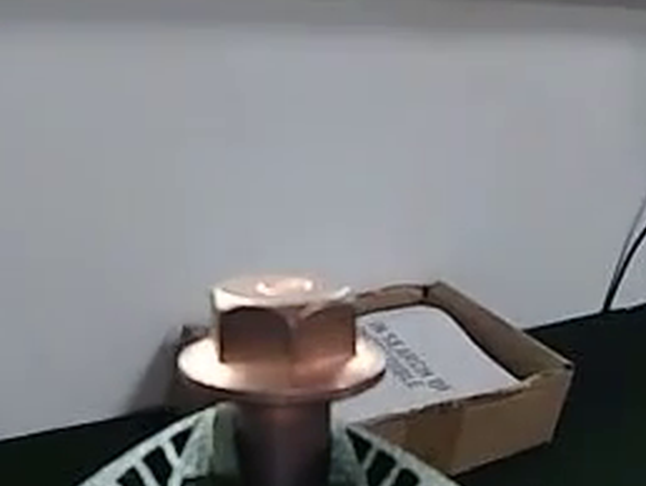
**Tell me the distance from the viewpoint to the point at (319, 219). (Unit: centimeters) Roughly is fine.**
72 cm

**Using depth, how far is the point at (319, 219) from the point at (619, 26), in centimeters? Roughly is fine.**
27 cm

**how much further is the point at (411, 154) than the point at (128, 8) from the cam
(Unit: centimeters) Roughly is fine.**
15 cm

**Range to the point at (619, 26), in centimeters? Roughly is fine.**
81 cm

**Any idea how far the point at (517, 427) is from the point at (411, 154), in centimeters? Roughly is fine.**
20 cm

